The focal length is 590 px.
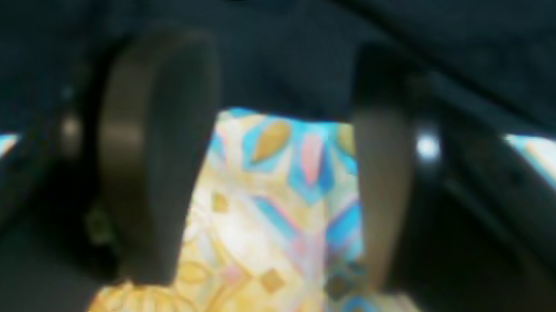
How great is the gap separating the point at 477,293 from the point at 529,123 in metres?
0.129

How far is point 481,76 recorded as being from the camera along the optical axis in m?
0.195

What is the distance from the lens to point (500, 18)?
7.58 inches

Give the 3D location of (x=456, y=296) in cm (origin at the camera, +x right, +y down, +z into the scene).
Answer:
(2.5, 2.0, 8.6)

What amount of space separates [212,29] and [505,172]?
6.02 inches

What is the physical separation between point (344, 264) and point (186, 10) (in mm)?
108

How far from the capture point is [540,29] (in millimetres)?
190

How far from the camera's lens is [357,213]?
0.673 ft

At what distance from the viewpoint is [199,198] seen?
0.715 ft

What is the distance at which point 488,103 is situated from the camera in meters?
0.195

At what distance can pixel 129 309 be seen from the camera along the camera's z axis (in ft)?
0.746

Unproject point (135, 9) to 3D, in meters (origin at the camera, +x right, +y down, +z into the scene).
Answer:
(-0.055, -0.057, 0.220)

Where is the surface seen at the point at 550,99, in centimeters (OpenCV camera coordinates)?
(8.8, -1.8, 19.1)

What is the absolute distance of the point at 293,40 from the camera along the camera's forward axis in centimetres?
20.6

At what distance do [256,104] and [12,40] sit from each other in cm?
10.7

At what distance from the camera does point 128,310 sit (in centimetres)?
22.7
